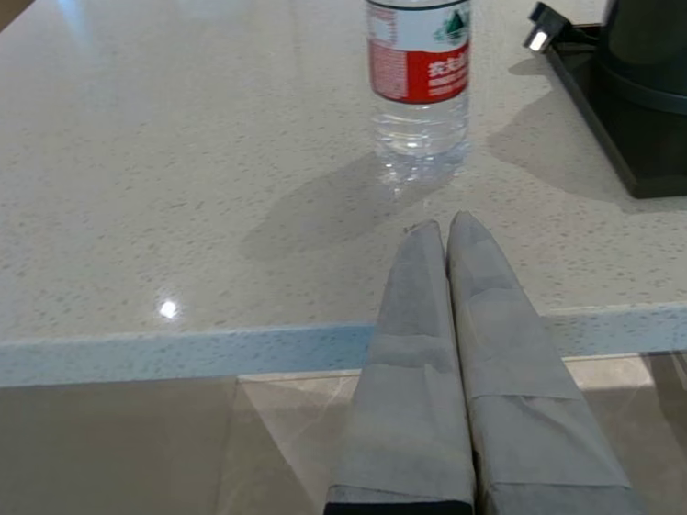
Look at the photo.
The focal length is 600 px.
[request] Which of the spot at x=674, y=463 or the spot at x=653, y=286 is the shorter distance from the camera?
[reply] The spot at x=653, y=286
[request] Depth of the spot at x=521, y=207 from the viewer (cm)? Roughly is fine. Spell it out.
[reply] Thirty-eight centimetres
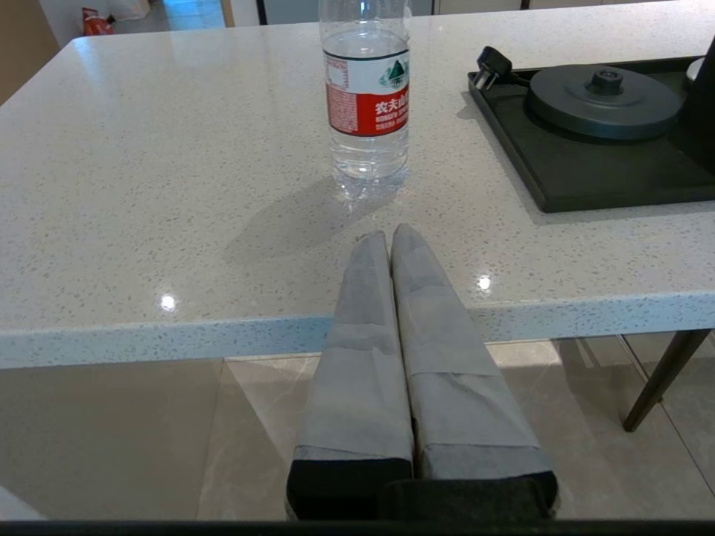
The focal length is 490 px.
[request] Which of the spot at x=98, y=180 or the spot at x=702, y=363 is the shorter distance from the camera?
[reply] The spot at x=98, y=180
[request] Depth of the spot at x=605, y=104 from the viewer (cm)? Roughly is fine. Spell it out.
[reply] Forty-seven centimetres
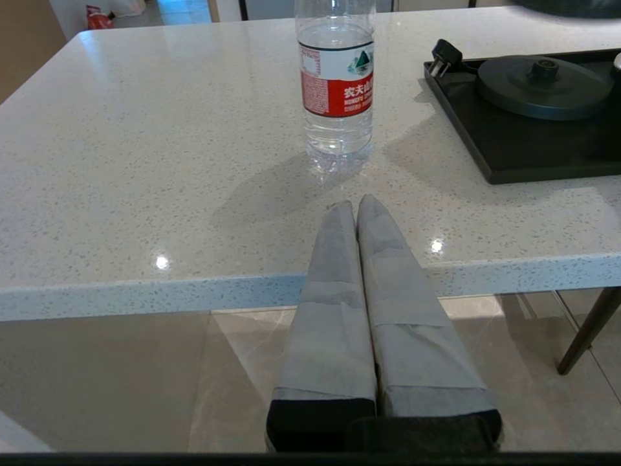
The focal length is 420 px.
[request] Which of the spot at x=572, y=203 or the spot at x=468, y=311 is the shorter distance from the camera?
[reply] The spot at x=572, y=203
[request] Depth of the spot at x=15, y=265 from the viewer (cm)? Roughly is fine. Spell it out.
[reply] Thirty-five centimetres
